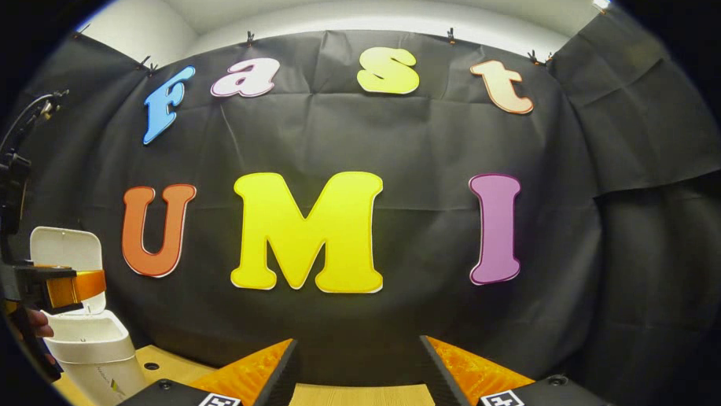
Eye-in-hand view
Estimate how far the surface at (321,180) lies from the surface at (222,334) in the physical scene. In centimetres, please.

50 cm.

How far is the surface at (370,209) from where the picture was taken (centimetres)?

53 cm.

which one closer to camera, the surface at (218,364) or the surface at (541,137)?

The surface at (218,364).

What's the z-distance of the surface at (321,180) from the camera (centimetres)?

55 cm.

